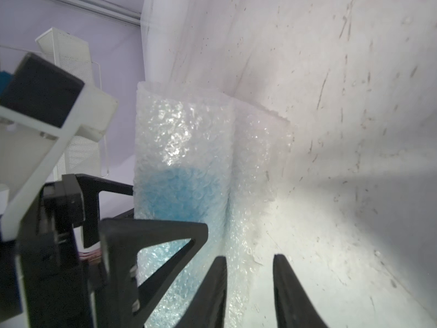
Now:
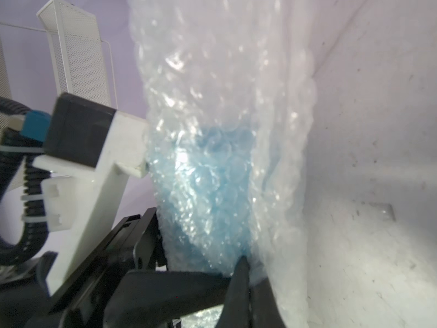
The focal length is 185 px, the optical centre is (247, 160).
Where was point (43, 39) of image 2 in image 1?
hidden
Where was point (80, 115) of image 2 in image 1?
moved
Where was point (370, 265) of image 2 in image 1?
[261, 213]
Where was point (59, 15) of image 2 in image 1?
[56, 41]
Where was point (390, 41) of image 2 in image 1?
[259, 78]
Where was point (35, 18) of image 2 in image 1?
[33, 43]
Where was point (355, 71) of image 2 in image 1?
[248, 94]
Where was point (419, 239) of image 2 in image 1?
[276, 189]
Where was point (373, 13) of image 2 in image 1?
[252, 62]
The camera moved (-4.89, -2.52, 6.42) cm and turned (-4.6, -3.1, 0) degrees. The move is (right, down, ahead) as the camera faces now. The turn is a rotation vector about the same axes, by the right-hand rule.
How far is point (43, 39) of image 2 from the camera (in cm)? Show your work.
Match in image 1: hidden, so can't triangulate
Estimated depth: about 42.7 cm
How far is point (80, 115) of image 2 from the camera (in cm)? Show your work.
Match in image 1: it moved, so can't triangulate
Estimated depth: about 10.0 cm
